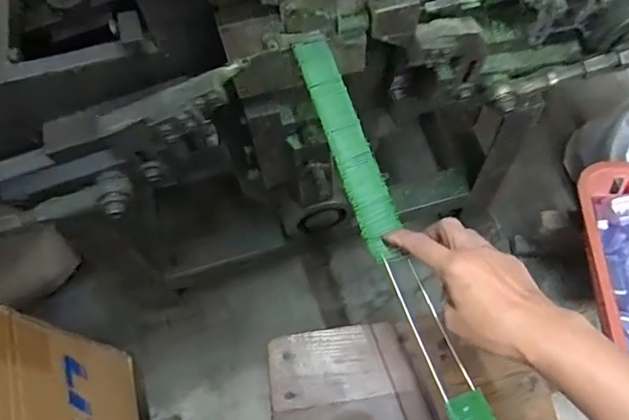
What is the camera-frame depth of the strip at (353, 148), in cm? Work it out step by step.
Edges: (307, 40), (393, 258)
Real size across the line of sight: about 22.7 cm
Apparent size = sqrt((393 - 307)^2 + (258 - 40)^2) = 234 px
Focal length: about 530 px
Depth = focal length * real size / apparent size = 530 * 22.7 / 234 = 51.4 cm
